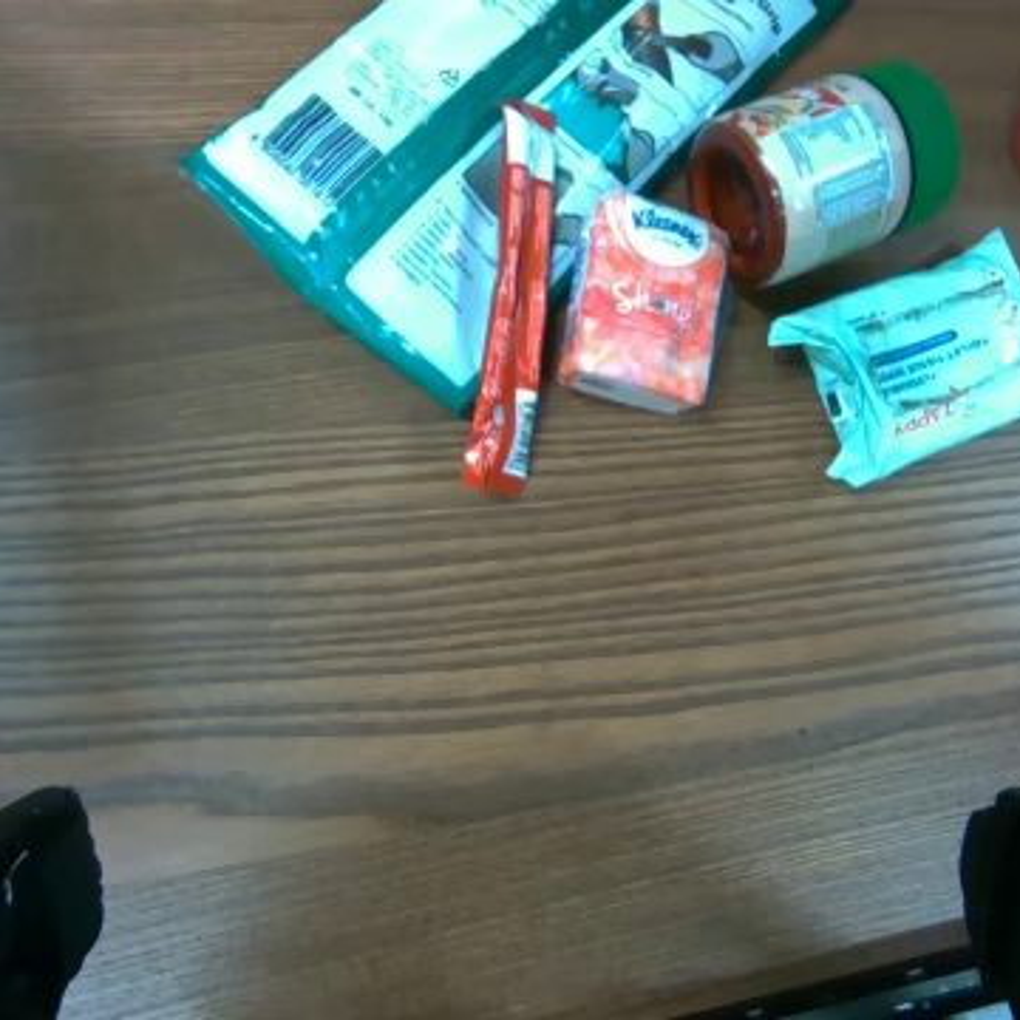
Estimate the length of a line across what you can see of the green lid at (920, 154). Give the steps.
Physical size: about 5.8 cm
Endpoints: (897, 63), (936, 214)
Size in the image = sqrt((936 - 897)^2 + (214 - 63)^2) = 156 px
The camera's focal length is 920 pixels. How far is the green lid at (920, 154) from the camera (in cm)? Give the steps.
Depth = focal length * physical size / size in the image = 920 * 5.8 / 156 = 34.2 cm
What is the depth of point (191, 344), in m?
0.342
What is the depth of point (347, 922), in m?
0.323
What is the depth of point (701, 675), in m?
0.359
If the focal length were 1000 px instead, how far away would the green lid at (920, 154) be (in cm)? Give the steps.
Depth = focal length * physical size / size in the image = 1000 * 5.8 / 156 = 37.2 cm
